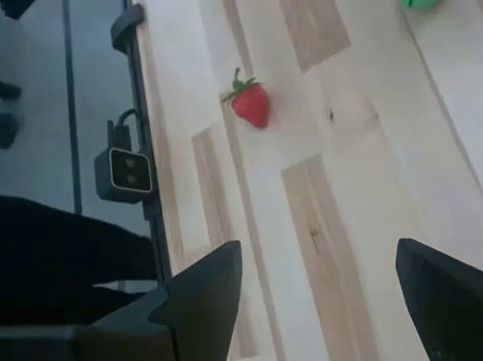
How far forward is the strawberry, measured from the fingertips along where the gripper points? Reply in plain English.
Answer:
In the pointing direction, the distance still to close between the jaws and the strawberry is 0.199m.
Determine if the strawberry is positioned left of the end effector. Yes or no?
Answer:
Yes.
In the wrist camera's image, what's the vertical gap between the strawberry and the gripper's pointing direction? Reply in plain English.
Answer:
Relative to where the jaws point in the wrist view, the strawberry is 0.025m up.
